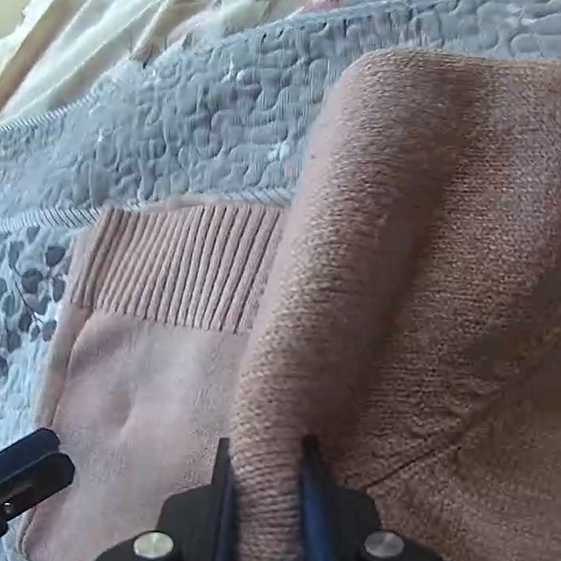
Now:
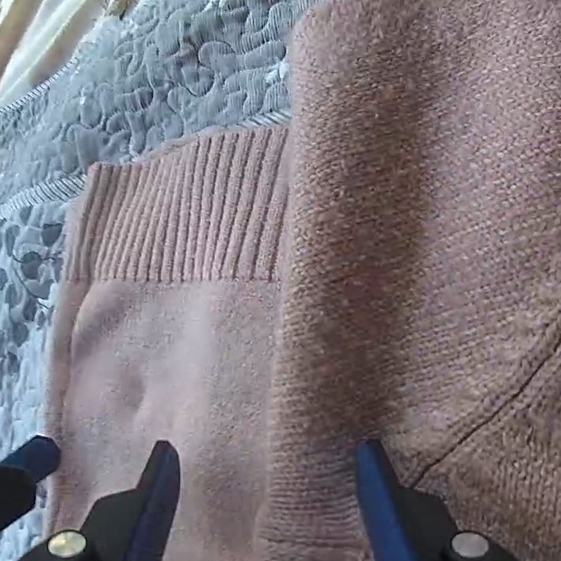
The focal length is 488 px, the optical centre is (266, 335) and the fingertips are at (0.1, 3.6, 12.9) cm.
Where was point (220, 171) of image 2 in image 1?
[220, 236]
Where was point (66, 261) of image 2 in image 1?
[70, 286]
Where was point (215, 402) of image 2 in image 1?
[193, 427]
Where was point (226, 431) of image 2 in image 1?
[200, 451]
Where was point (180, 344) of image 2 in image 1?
[168, 376]
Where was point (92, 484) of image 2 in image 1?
[76, 483]
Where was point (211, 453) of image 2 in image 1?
[187, 467]
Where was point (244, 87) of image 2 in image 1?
[247, 159]
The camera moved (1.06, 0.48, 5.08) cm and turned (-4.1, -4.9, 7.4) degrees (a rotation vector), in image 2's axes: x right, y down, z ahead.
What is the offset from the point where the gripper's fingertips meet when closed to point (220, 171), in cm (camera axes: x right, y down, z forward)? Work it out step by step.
Same point in image 1: (220, 236)
Lens distortion: too large to triangulate
Estimated depth ~ 22.7 cm
Right of the camera ~ -2.2 cm
Down from the camera ~ -8.0 cm
From the fingertips = (right, down, depth) - fingertips = (-2.2, -8.0, 22.7) - (0.1, 3.6, 12.9) = (-2.3, -11.6, 9.8) cm
Between the fingers? no
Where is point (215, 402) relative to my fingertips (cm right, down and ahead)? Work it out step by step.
Same point in image 1: (193, 427)
Lens distortion: small
Corrected for the turn = (193, 427) rotated by (4.1, 4.9, -7.4) degrees = (246, 397)
Parallax in x = 246 - 215 = 31 px
Pixels from centre = 246 - 266 = -20 px
Depth = (focal length * move right - pixels from centre * move ahead) / parallax = (488 * 1.06 - (-20) * 5.08) / 31 = (517.28 - (-101.6)) / 31 = 618.88 / 31 = 20.0 cm
Right of the camera = (x - centre x) * depth / focal length = (215 - 266) * 20.0 / 488 = -2.1 cm
Down from the camera = (y - centre y) * depth / focal length = (402 - 335) * 20.0 / 488 = 2.7 cm
From the fingertips = (right, down, depth) - fingertips = (-2.1, 2.7, 20.0) - (0.1, 3.6, 12.9) = (-2.2, -0.9, 7.1) cm
Between the fingers? no
